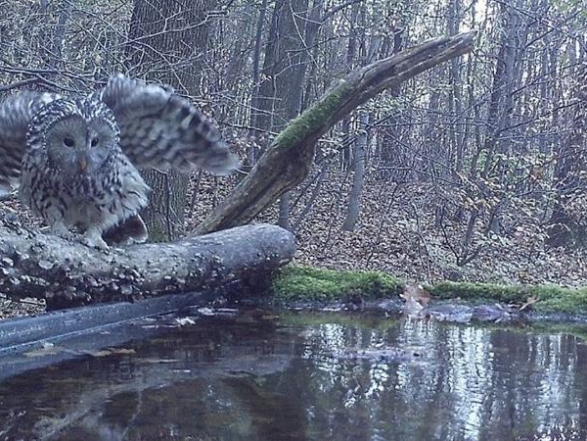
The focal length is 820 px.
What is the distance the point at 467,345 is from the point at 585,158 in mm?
8843

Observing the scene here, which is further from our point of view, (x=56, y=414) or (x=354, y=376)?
(x=354, y=376)

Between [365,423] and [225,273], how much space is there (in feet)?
9.19

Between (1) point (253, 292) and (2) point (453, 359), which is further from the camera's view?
(1) point (253, 292)

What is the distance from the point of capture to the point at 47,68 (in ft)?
19.8

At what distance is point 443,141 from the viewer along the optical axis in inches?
473

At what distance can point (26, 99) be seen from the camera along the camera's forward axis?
461 cm

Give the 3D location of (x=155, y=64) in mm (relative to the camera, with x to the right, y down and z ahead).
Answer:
(-1141, -1286, 6760)

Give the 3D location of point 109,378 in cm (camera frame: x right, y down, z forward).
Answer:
(-68, 58, 302)

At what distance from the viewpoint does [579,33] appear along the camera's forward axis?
35.9 ft

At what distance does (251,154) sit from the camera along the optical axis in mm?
11370

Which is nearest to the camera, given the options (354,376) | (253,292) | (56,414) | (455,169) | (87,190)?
(56,414)

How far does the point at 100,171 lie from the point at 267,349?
1443 millimetres

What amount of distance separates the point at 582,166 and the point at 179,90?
7.51 meters

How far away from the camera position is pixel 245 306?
5442 millimetres

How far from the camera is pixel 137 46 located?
677cm

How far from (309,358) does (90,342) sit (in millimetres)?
1034

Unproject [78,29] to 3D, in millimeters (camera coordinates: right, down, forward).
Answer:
(-1756, -1556, 6686)

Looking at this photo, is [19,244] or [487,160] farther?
[487,160]

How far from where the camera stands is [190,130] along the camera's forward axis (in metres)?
4.96

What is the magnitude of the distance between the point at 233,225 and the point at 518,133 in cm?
680

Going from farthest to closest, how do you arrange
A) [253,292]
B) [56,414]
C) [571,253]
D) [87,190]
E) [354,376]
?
1. [571,253]
2. [253,292]
3. [87,190]
4. [354,376]
5. [56,414]

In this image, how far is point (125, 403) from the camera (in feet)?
8.68
